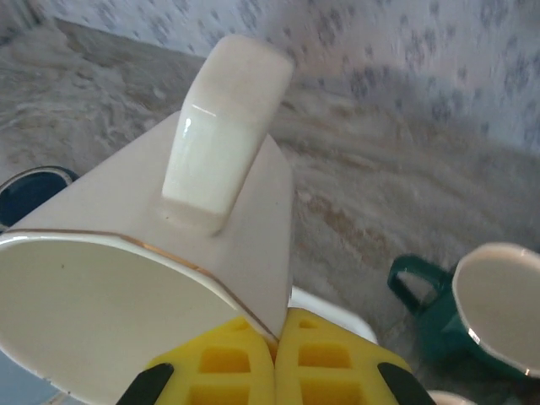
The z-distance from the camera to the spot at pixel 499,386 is 28 centimetres.
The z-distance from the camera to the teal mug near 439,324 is 24 centimetres.
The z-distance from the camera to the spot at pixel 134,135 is 46 centimetres.
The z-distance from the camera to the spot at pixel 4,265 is 8 centimetres.
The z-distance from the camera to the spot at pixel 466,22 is 36 centimetres.
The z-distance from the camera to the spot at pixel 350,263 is 35 centimetres.
